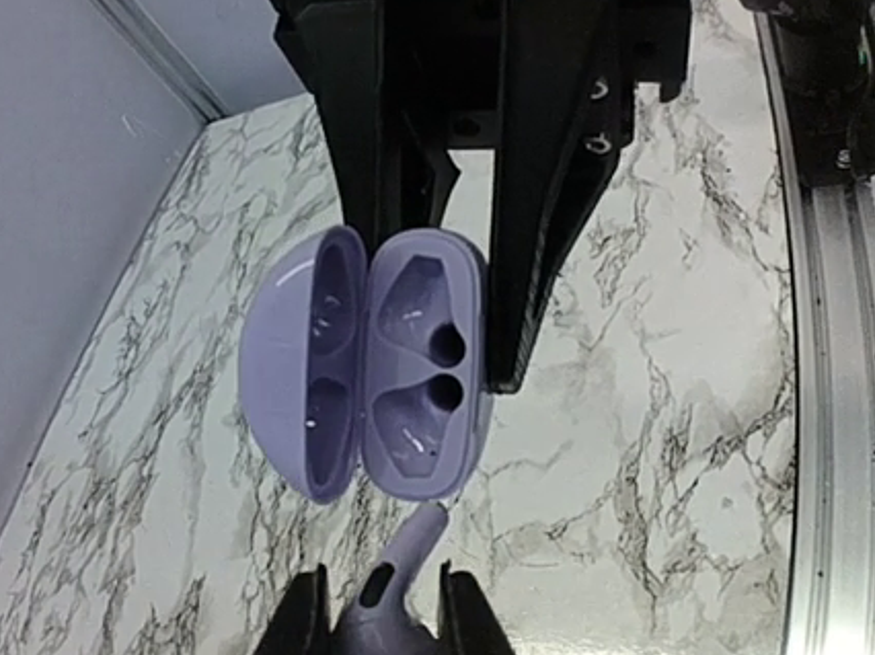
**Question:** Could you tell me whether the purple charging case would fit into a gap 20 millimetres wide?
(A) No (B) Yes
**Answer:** A

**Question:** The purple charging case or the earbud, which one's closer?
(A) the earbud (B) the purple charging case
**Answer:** A

